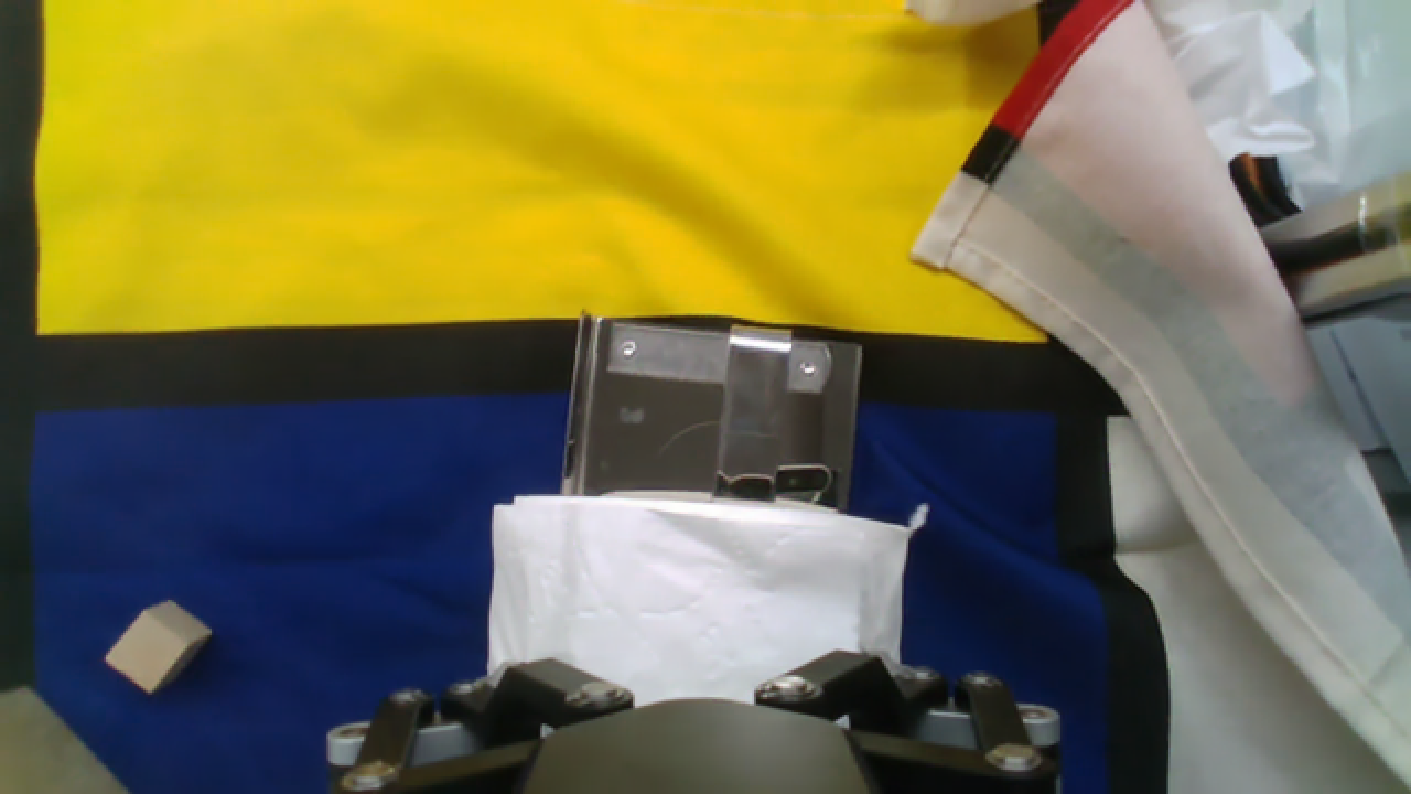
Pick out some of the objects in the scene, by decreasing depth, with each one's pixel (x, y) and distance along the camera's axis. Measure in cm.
- clear plastic bag: [1356, 106]; 36.1 cm
- colorful cloth: [289, 294]; 35.0 cm
- small wooden block: [164, 638]; 31.9 cm

